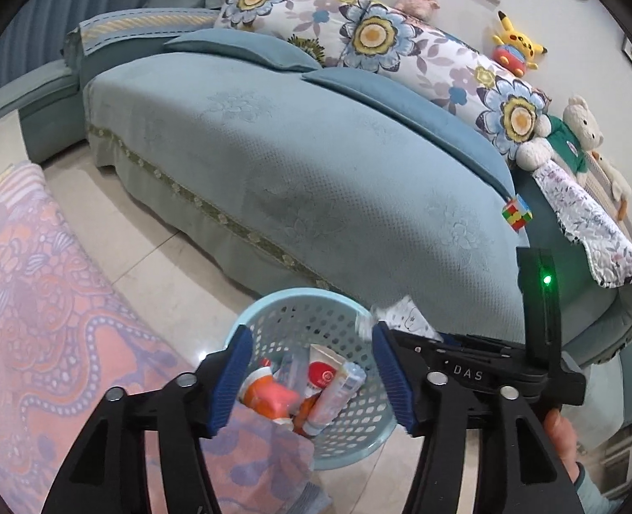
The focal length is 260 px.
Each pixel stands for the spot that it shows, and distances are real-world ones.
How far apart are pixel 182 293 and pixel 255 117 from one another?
44.9 cm

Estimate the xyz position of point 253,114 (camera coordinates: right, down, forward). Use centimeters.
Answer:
(-11.2, -25.6, 40.7)

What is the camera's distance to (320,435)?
1.344ft

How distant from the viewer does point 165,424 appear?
0.052m

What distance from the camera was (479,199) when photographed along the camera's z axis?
0.462m

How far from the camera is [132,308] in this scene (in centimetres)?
50.8

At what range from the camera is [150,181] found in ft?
1.893

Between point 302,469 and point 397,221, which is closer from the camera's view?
point 302,469

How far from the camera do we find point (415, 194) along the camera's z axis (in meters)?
0.383

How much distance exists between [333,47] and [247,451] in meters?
1.064

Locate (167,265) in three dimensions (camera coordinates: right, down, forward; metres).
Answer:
(-0.401, 0.020, 0.618)

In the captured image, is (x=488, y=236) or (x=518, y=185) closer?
(x=488, y=236)

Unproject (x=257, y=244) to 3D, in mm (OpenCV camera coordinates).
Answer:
(-119, -25, 520)

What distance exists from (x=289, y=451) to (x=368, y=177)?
0.361 m

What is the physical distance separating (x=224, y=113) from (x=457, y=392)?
1.629 ft

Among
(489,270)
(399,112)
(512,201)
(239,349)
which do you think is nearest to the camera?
(239,349)

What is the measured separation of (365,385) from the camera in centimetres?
42.1

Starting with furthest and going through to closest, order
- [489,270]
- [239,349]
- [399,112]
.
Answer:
[399,112], [489,270], [239,349]

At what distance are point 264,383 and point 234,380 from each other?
0.367 metres

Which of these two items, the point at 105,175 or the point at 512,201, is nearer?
the point at 512,201

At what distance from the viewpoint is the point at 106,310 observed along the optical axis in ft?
0.466

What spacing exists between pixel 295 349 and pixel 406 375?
446 mm

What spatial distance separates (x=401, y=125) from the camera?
22.12 inches
